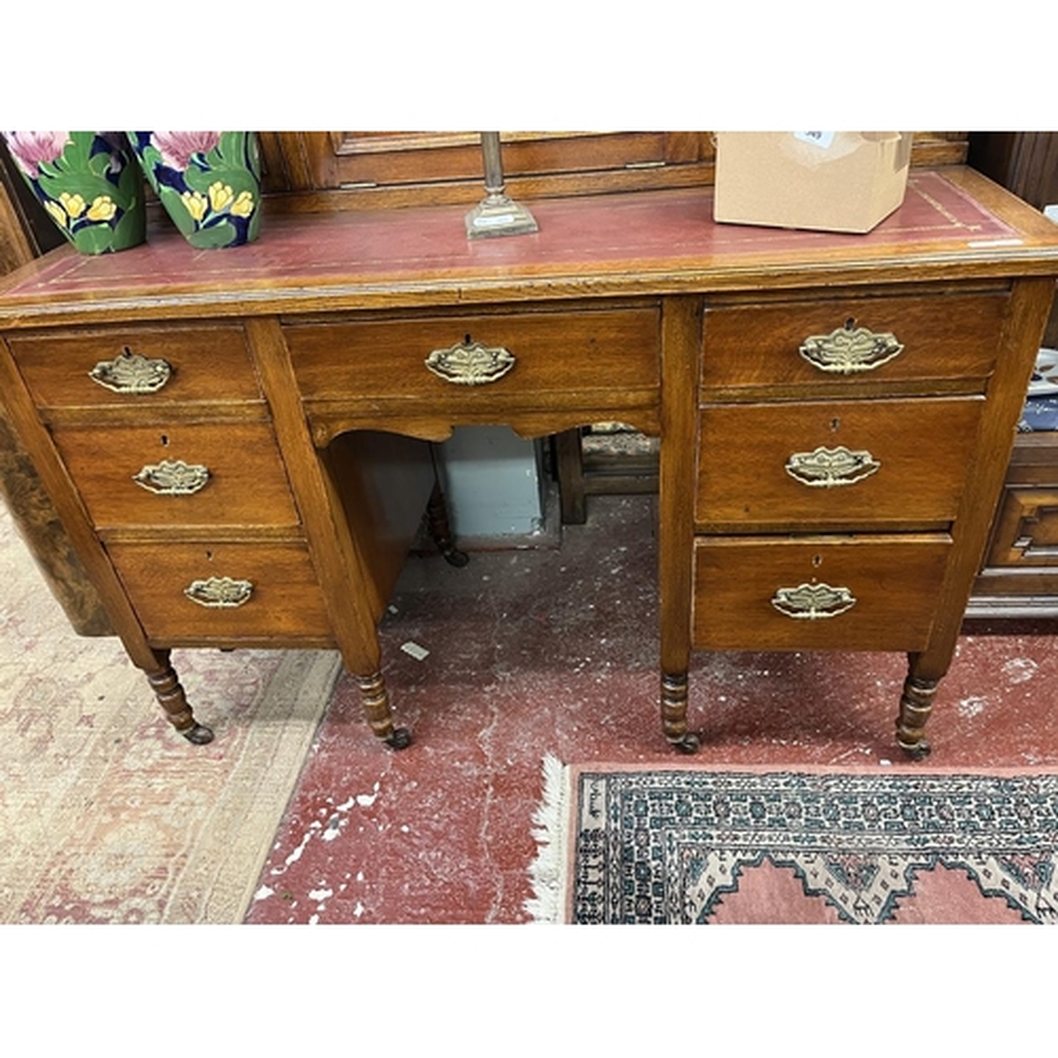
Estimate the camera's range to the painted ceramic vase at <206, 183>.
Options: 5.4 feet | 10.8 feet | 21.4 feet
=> 5.4 feet
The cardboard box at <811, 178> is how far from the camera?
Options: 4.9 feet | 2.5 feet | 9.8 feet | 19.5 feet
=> 4.9 feet
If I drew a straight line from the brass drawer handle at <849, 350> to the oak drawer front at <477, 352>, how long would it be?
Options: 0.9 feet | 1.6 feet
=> 1.6 feet
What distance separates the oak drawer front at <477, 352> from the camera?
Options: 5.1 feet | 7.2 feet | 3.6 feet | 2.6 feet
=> 5.1 feet
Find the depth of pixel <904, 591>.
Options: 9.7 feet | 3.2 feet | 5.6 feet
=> 5.6 feet
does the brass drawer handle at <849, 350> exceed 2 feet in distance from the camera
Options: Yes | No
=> Yes
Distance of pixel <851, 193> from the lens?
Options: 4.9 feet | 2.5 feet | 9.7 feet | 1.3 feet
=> 4.9 feet
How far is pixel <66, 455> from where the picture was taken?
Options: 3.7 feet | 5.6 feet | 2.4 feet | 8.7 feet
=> 5.6 feet
